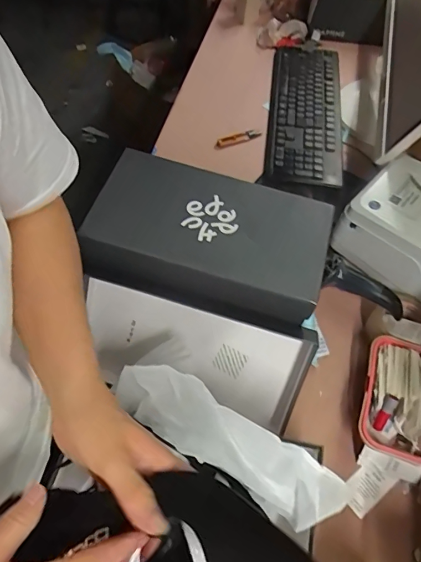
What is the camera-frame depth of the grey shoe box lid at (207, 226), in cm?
56.5
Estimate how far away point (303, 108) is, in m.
0.91
